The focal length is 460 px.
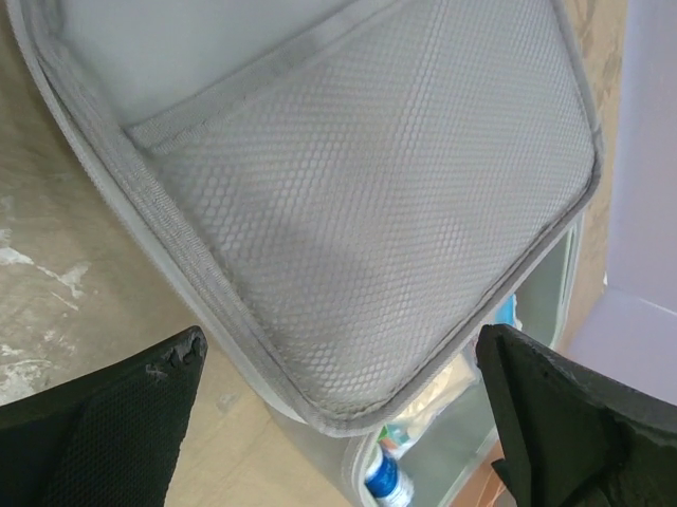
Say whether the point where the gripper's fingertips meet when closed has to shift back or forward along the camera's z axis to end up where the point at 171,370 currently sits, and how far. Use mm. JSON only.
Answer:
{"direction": "back", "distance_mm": 24}

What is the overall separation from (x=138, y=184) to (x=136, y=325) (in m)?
0.09

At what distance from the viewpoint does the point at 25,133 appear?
15.4cm

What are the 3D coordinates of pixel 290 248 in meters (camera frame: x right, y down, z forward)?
(-0.018, -0.002, 0.178)

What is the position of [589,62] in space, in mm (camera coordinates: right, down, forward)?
(253, -193, 438)

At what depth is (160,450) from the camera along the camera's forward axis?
0.12m

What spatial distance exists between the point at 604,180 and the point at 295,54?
626 mm

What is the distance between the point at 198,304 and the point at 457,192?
126mm

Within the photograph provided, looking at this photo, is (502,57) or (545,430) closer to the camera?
(545,430)

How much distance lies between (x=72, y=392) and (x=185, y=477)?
21.0cm

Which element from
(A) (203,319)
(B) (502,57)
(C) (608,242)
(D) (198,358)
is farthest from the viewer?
(C) (608,242)

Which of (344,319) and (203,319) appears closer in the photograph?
(203,319)

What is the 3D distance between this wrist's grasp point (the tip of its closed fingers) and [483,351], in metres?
0.05

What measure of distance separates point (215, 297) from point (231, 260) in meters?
0.01

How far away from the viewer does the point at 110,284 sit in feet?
0.64

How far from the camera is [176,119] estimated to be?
152 mm

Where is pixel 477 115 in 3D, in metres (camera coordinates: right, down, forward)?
(0.068, -0.067, 0.217)

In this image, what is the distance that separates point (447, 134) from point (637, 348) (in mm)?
937

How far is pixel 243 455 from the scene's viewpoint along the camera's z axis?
302 millimetres

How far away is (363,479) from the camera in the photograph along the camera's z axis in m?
0.25

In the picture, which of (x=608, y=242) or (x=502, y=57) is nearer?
(x=502, y=57)

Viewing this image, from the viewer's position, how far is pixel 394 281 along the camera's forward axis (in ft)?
0.67

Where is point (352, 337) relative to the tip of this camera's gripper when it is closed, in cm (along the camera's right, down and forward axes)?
(0.2, 1.1, 5.2)

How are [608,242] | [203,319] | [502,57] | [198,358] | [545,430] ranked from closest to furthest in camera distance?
[545,430] < [198,358] < [203,319] < [502,57] < [608,242]

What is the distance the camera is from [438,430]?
0.43 meters

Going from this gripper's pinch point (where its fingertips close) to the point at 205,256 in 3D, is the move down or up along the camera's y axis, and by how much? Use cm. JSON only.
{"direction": "up", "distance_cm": 2.5}

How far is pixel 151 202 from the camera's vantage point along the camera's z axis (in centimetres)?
15.0
